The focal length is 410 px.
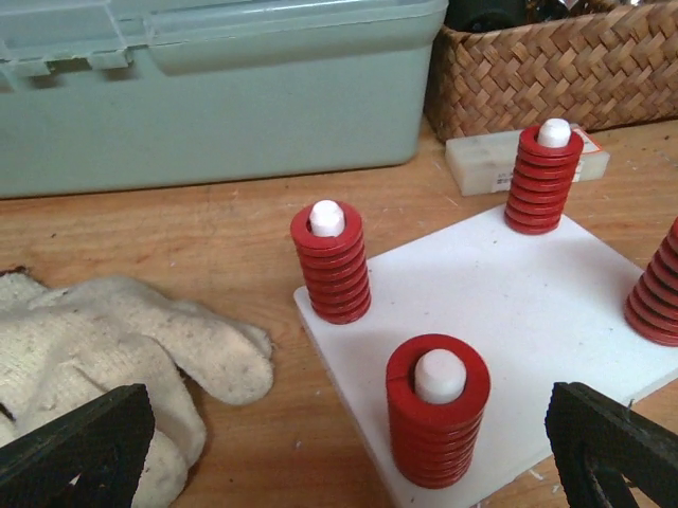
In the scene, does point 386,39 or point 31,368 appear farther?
point 386,39

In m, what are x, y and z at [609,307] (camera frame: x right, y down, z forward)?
(0.122, 0.022, 0.189)

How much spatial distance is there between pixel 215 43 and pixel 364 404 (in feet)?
0.671

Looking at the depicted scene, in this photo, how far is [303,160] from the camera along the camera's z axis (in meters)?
0.297

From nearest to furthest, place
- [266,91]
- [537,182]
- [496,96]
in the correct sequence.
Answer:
[537,182]
[266,91]
[496,96]

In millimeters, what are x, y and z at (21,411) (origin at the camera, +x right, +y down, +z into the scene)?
(-124, 58, 156)

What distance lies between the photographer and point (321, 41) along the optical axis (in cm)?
22.9

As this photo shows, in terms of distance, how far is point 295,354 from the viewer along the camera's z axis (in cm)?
20.6

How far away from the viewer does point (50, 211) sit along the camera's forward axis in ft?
1.030

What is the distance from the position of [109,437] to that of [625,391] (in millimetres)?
180

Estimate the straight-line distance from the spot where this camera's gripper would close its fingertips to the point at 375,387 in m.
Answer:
0.081

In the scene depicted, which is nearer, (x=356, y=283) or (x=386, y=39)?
(x=356, y=283)

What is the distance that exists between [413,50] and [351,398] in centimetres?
19.4

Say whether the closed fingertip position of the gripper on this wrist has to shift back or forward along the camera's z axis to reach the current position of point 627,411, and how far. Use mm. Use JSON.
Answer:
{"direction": "back", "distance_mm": 22}

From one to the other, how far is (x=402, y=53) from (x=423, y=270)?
0.127m

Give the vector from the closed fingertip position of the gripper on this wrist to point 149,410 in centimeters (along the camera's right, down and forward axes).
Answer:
(-4.7, 0.2, 0.0)

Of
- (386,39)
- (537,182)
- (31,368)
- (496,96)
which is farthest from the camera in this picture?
(496,96)

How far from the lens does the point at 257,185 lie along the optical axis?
31.2 cm

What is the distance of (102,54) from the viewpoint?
22.8 centimetres

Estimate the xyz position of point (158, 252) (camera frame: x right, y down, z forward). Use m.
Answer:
(-0.123, -0.004, 0.270)

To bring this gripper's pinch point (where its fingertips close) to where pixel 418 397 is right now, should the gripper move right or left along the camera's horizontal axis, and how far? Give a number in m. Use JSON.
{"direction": "right", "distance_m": 0.020}

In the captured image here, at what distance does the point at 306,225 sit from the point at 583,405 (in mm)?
119

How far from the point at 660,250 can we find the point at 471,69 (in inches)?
6.70

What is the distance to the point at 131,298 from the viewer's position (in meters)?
0.196

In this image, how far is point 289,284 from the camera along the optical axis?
23.9cm

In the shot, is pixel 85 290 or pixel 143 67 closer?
pixel 85 290

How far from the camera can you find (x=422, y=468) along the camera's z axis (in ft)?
0.440
